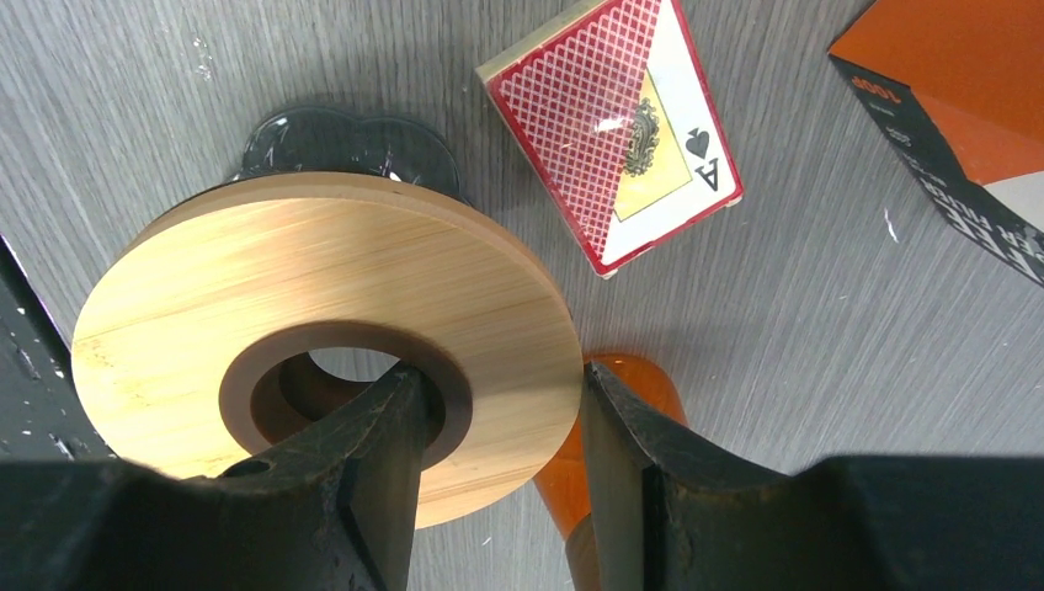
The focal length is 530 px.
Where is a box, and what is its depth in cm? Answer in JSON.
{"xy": [596, 85], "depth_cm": 17.4}
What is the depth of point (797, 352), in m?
0.299
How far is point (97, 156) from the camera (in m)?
0.179
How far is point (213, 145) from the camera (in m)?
0.184
